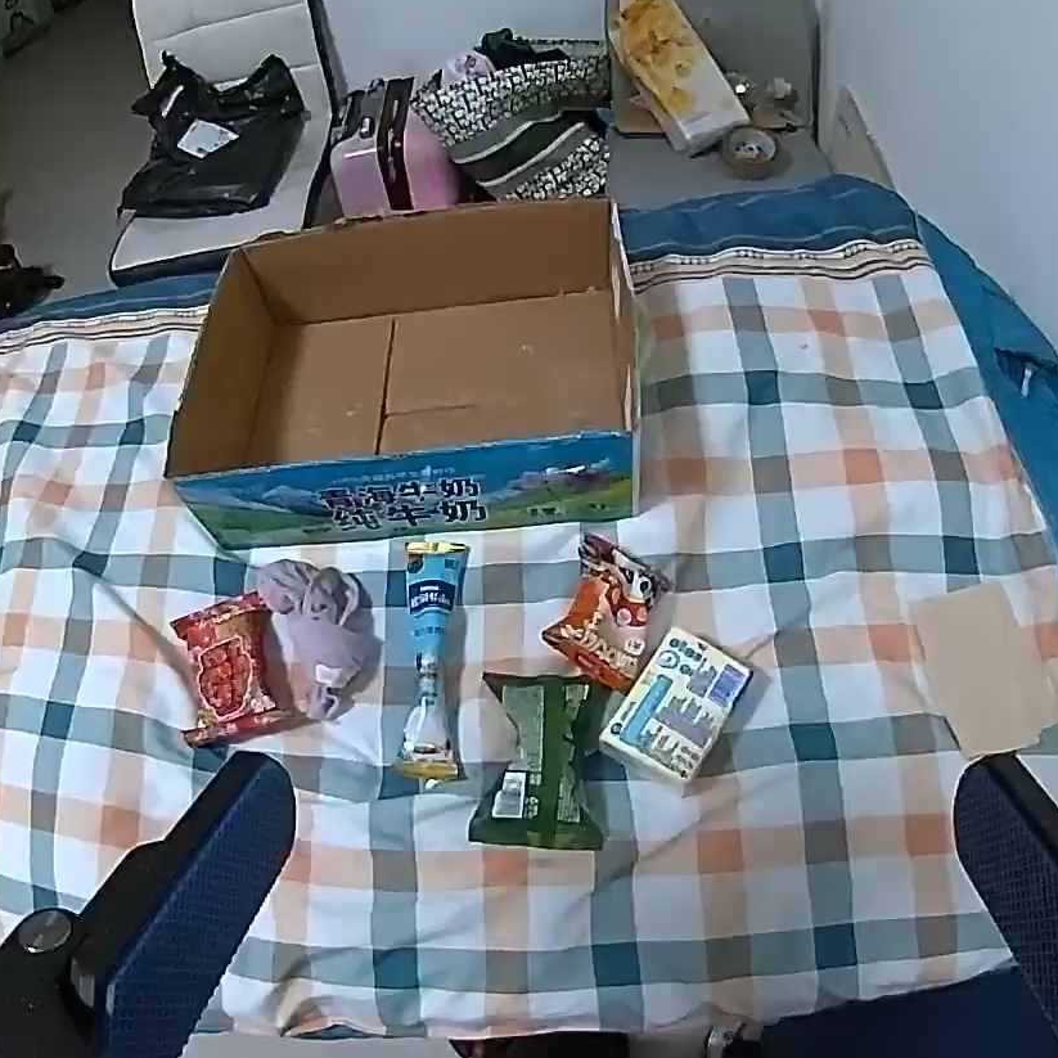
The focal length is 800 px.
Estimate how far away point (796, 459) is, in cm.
59.7
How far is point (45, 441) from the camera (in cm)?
61.6
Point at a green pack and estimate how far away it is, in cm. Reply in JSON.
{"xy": [534, 804], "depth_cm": 44.9}
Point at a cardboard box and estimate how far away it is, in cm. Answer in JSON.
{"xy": [405, 374], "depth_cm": 64.3}
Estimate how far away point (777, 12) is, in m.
1.217
